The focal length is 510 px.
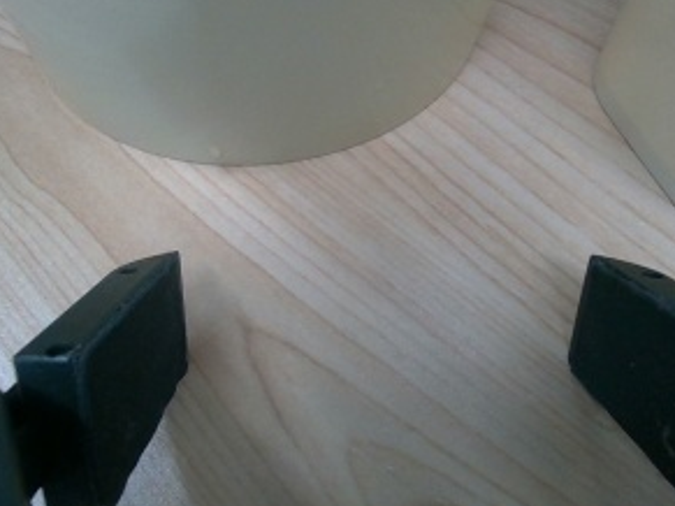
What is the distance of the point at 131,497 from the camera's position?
88mm

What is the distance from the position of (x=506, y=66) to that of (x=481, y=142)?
0.099 ft

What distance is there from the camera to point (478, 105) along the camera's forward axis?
13.6 centimetres

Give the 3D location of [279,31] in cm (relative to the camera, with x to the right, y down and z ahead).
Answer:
(-1.1, -4.2, 9.5)

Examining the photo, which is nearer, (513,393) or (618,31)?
(513,393)

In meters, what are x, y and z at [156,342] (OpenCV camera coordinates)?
(-0.028, 0.014, 0.077)

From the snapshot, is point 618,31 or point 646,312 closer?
point 646,312

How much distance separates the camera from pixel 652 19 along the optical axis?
11.5cm

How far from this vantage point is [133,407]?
70mm

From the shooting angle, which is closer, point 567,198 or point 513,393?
point 513,393

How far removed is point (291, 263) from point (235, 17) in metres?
0.05

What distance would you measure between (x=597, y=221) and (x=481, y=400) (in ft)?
0.17

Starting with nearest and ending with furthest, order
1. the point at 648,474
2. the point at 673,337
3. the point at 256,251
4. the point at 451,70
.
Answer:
the point at 673,337, the point at 648,474, the point at 256,251, the point at 451,70

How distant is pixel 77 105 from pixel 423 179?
89 millimetres

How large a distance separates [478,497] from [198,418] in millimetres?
54

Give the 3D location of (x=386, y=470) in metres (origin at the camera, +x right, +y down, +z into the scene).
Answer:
(0.009, 0.040, 0.091)

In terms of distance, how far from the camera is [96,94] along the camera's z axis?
0.380 ft

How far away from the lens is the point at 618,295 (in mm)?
79

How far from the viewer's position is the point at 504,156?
0.13 metres

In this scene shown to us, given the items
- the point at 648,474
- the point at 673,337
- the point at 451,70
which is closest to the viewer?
the point at 673,337

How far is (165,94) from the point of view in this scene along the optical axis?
107 mm

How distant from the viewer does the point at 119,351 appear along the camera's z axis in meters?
0.07
